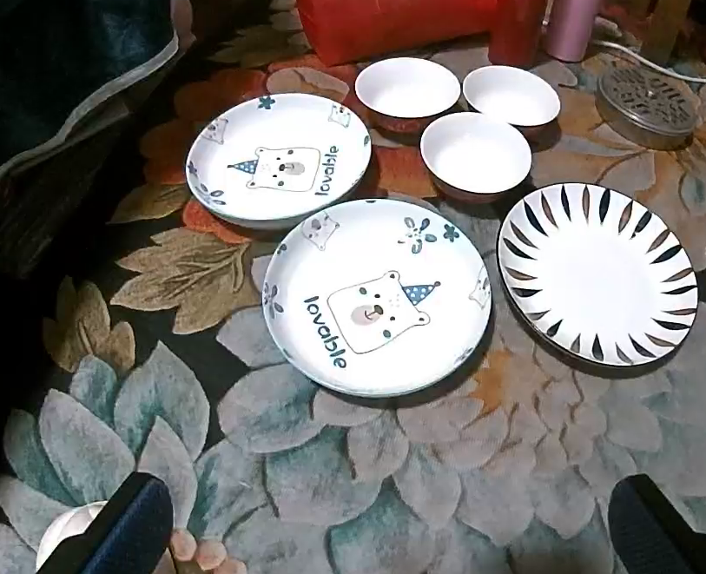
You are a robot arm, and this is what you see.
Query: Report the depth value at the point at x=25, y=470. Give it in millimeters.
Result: 380 millimeters
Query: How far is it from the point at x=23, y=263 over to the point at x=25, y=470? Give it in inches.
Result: 8.8 inches
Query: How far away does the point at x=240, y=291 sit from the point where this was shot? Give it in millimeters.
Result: 474 millimeters
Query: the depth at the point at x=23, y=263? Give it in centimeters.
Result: 49.4 centimeters
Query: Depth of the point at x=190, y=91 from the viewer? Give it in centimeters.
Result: 63.9 centimeters
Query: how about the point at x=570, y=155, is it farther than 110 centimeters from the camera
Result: No
